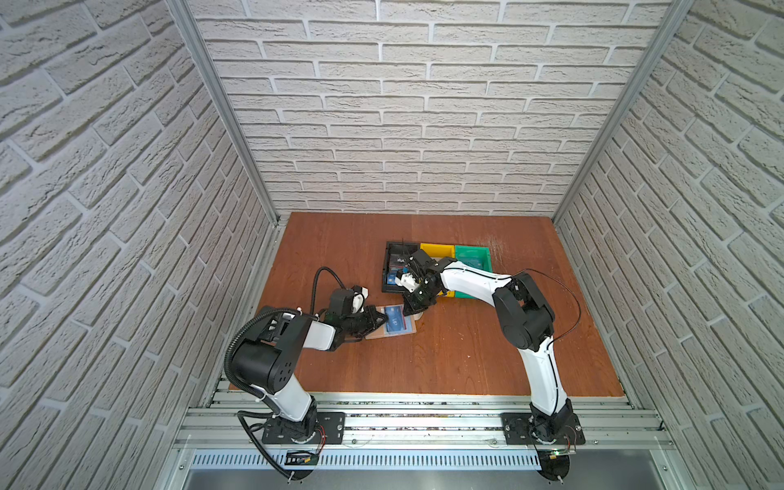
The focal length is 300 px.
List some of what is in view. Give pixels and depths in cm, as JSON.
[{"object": "black storage bin", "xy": [396, 254], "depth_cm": 109.6}, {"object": "aluminium rail frame", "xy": [398, 423], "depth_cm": 78.9}]
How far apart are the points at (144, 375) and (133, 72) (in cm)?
63.1
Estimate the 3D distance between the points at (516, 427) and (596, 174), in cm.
87.5
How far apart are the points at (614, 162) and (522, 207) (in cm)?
36.0
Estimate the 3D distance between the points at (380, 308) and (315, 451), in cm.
41.3
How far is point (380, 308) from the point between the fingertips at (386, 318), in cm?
4.6
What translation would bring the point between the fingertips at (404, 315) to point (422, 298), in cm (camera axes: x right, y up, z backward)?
5.0, 7.1, 10.1
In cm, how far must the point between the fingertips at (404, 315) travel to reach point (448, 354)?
18.1
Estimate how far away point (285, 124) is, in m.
0.972
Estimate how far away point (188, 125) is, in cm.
76.4
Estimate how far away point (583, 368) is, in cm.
86.8
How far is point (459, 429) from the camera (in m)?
0.771
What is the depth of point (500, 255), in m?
1.132
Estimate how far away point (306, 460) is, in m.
0.713
